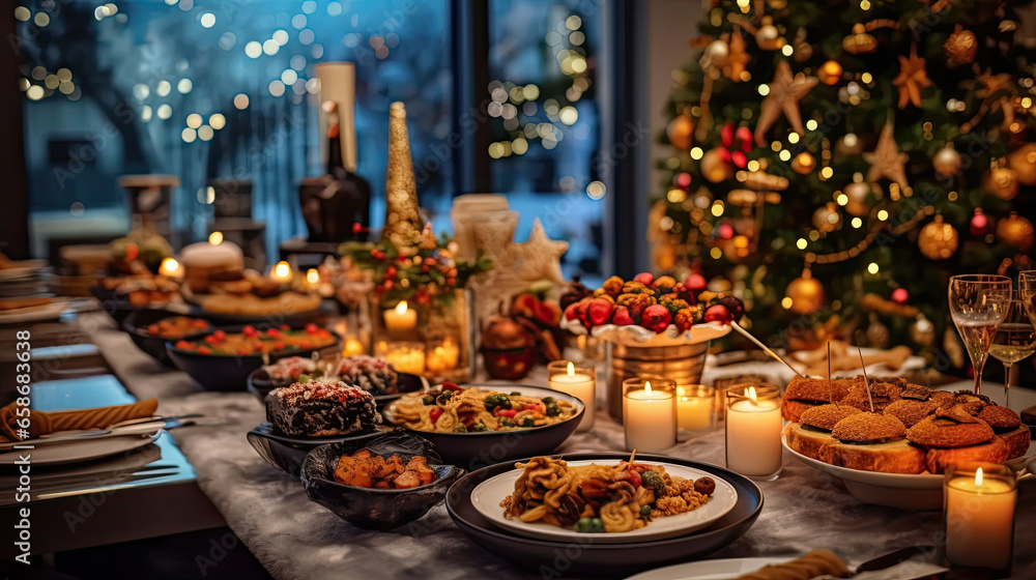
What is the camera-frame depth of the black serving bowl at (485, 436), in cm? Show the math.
Edges: (382, 413), (582, 416)
Actual size parallel to the image plane ≈ 32.2 cm
Size in pixels = √((582 - 382)² + (416 - 413)²) = 200 px
Focal length ≈ 880 px
Depth = focal length · actual size / size in pixels = 880 · 32.2 / 200 = 141.7 cm
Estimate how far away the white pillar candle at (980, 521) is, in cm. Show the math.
Edges: (980, 462), (980, 567)
Actual size parallel to the image plane ≈ 12.5 cm
Size in pixels = 567 - 462 = 105 px
Depth = focal length · actual size / size in pixels = 880 · 12.5 / 105 = 104.8 cm
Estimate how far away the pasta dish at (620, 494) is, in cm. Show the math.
Edges: (512, 492), (707, 501)
Actual size parallel to the image plane ≈ 25.2 cm
Size in pixels = √((707 - 512)² + (501 - 492)²) = 195 px
Depth = focal length · actual size / size in pixels = 880 · 25.2 / 195 = 113.7 cm
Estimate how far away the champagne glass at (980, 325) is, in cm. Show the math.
Edges: (977, 274), (977, 394)
Actual size parallel to the image plane ≈ 18.8 cm
Size in pixels = 394 - 274 = 120 px
Depth = focal length · actual size / size in pixels = 880 · 18.8 / 120 = 137.9 cm
